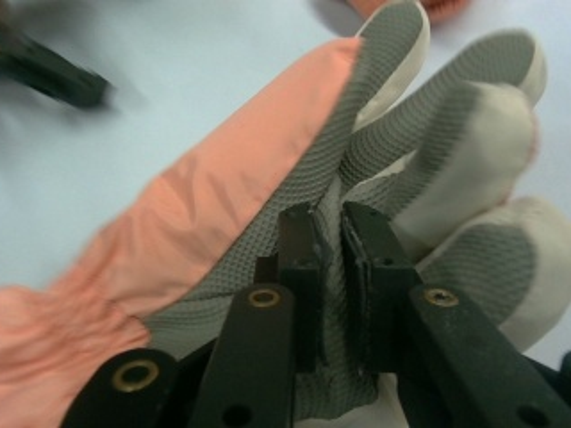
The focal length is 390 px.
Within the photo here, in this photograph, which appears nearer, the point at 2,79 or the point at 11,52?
the point at 11,52

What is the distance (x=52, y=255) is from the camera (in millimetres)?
167

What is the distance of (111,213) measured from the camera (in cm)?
17.1

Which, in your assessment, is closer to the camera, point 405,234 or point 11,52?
point 405,234

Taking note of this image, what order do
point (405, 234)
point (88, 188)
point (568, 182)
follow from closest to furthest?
1. point (405, 234)
2. point (568, 182)
3. point (88, 188)

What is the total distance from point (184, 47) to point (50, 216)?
4.20 inches

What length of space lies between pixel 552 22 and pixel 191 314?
205 mm

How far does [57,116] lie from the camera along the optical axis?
0.645 feet

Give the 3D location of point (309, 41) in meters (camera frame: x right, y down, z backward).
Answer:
(0.012, -0.086, -0.192)

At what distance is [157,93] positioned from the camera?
19.4 centimetres

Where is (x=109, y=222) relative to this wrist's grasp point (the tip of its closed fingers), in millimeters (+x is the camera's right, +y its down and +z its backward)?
(-87, -3, -57)

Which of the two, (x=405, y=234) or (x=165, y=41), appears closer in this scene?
(x=405, y=234)

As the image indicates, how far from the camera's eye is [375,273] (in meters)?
0.076

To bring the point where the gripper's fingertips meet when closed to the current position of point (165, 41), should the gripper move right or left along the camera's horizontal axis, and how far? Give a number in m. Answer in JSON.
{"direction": "left", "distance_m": 0.075}

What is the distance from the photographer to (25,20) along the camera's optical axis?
0.228 m

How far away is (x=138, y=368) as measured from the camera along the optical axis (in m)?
0.060

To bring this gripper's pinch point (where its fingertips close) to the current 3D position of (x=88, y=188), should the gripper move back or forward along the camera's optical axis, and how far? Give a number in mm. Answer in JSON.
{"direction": "forward", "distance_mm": 66}

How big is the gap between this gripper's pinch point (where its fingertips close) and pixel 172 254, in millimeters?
70

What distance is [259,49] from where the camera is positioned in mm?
195

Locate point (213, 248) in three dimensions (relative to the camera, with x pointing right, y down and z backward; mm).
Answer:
(-27, 13, -145)

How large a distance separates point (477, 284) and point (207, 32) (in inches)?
7.28

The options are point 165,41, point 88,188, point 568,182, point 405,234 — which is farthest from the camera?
point 165,41

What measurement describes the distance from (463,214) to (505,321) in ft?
0.082

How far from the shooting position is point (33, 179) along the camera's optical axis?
0.184 m

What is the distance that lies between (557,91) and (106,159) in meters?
0.203

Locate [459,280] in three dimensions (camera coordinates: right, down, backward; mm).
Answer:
(38, 14, -83)

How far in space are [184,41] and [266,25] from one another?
44mm
